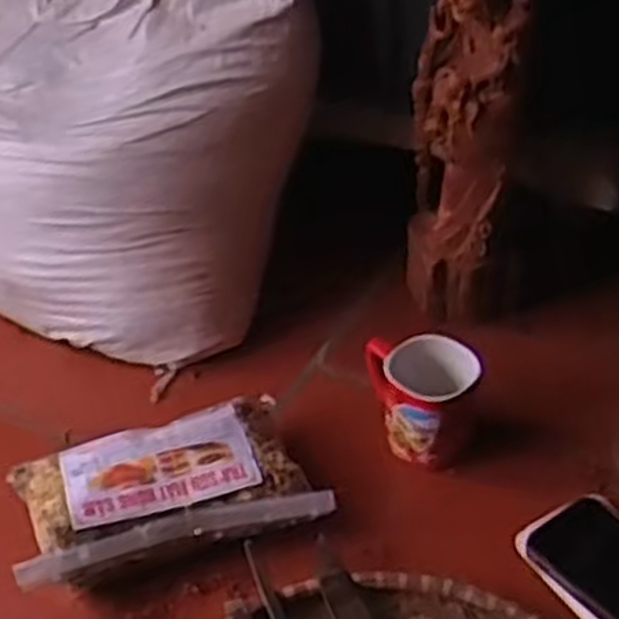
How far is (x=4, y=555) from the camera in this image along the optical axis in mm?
799

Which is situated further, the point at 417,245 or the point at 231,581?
the point at 417,245

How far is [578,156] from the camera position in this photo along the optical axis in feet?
3.23

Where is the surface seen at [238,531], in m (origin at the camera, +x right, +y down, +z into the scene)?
(-0.056, 0.174, 0.780)

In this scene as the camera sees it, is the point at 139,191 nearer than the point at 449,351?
No

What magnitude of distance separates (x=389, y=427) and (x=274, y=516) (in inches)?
5.77

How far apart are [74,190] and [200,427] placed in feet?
0.83

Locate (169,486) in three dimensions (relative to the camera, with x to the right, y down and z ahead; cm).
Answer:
(-10.7, 13.6, 76.8)

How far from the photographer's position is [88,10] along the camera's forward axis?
98.4cm

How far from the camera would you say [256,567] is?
751 mm

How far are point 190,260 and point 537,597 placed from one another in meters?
0.43

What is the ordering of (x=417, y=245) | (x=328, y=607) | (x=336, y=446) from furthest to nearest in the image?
(x=417, y=245)
(x=336, y=446)
(x=328, y=607)

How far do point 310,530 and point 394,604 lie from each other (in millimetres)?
87

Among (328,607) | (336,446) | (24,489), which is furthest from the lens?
(336,446)

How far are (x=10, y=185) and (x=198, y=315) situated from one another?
200 millimetres

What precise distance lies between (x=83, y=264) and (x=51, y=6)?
0.26 metres

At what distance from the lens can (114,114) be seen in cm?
92.1

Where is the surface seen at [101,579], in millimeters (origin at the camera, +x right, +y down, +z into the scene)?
(-159, 206, 756)

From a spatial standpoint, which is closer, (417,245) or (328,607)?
(328,607)

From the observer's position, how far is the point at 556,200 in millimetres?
1029

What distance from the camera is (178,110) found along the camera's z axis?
913 mm

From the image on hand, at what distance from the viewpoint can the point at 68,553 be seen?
0.74 m

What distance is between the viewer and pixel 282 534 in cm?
77.2
